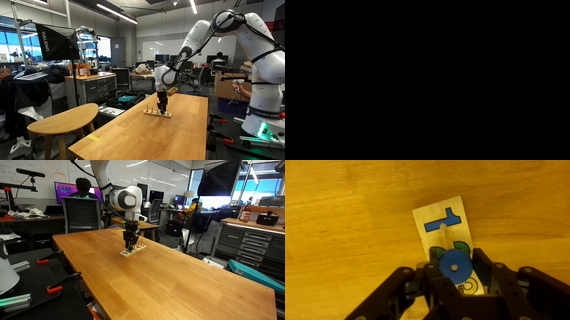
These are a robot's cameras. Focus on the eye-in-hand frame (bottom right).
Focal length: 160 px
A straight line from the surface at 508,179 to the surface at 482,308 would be 5.8 inches long.
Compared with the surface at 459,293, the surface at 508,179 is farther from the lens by 3.4 inches.
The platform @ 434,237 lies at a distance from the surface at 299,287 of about 7.6 inches.
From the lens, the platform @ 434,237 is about 7.6 inches away.
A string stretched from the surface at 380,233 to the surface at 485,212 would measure 4.9 inches.
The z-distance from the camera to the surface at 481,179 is 7.0 inches.
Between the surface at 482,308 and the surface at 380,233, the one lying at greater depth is the surface at 380,233.
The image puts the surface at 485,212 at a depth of 7.3 inches.
